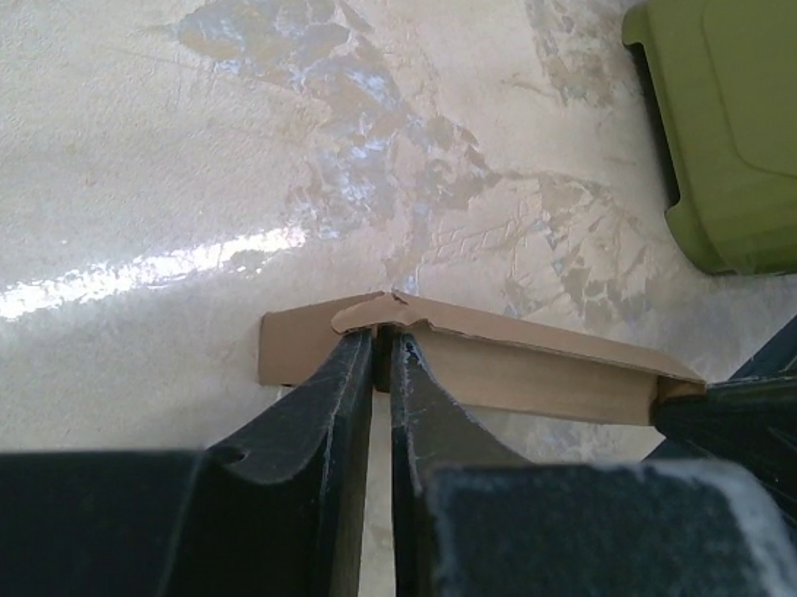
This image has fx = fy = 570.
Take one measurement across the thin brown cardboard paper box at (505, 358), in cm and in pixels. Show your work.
Real size ≈ 16.0 cm
Opposite edges: (262, 330), (703, 381)
Size in the image = sqrt((703 - 262)^2 + (381 - 330)^2) = 444 px
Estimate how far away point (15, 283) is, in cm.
17.2
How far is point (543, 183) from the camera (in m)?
0.334
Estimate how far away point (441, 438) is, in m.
0.081
